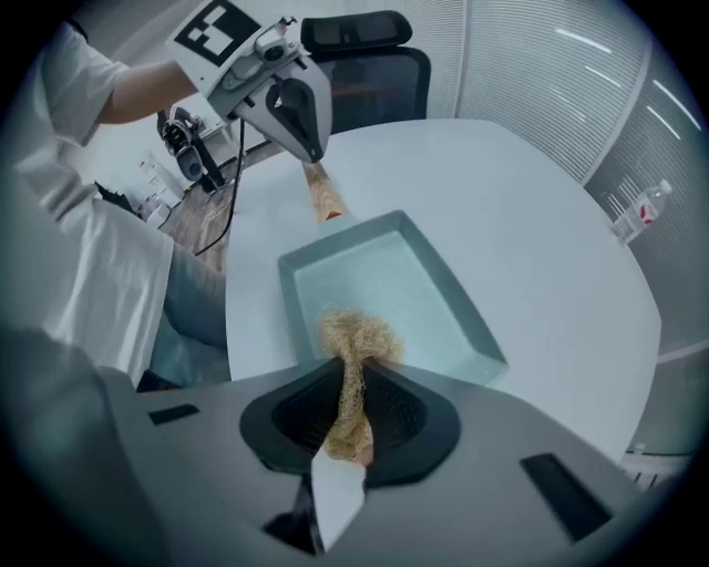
the point at (x=381, y=405) vs the straw-coloured scrubber at (x=357, y=337) closest:
the point at (x=381, y=405)
viewer distance to the point at (x=469, y=346):
14 cm
camera range to the point at (x=218, y=163):
208 cm
Euclidean distance the point at (x=213, y=175) to the point at (x=469, y=346):
302 cm
viewer distance to the point at (x=237, y=203):
31 cm
